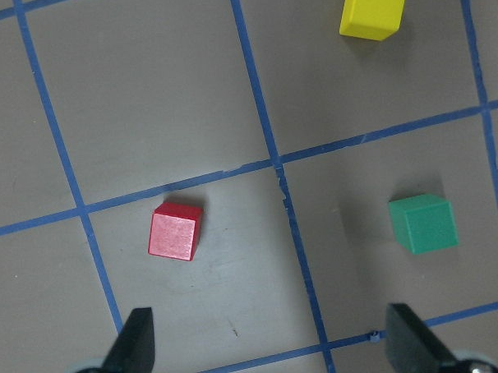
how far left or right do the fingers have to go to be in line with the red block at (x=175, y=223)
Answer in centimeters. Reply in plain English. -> Seen from the wrist camera, the red block at (x=175, y=223) is offset from the fingertips by 7.9 cm left.
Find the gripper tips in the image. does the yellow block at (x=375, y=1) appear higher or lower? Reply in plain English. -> In the image, the yellow block at (x=375, y=1) appears higher than the gripper tips.
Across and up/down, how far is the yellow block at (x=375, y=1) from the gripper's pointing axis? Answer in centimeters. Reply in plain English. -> The in-plane displacement from the gripper axis to the yellow block at (x=375, y=1) amounts to 11.9 cm right and 20.3 cm up.
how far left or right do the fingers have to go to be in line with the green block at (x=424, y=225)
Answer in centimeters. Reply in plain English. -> Seen from the wrist camera, the green block at (x=424, y=225) is offset from the fingertips by 17.8 cm right.
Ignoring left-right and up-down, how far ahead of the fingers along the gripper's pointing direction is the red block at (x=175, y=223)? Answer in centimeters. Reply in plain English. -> The remaining forward travel before the fingers are even with the red block at (x=175, y=223) is 23.8 cm.
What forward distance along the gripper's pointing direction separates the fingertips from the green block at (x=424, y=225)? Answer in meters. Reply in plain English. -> Along the tool axis, the green block at (x=424, y=225) sits beyond the tool tip by 0.232 m.
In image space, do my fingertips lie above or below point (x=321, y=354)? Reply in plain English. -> In the 2D image, the fingertips are above point (x=321, y=354).
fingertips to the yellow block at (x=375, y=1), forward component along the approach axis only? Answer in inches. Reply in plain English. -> The fingertips would draw even with the yellow block at (x=375, y=1) after a forward move of 9.1 in.
